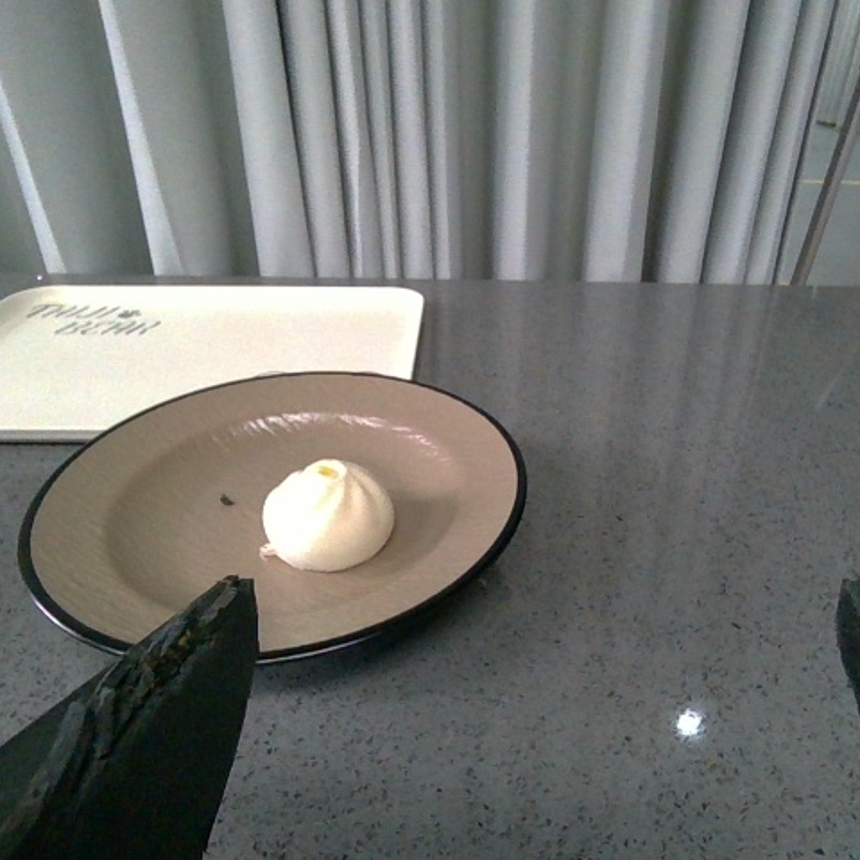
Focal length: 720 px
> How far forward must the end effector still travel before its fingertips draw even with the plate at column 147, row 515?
19.8 cm.
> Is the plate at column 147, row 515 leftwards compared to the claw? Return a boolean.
True
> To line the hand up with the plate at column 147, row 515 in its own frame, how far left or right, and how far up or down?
16.4 cm left, 13.1 cm down.
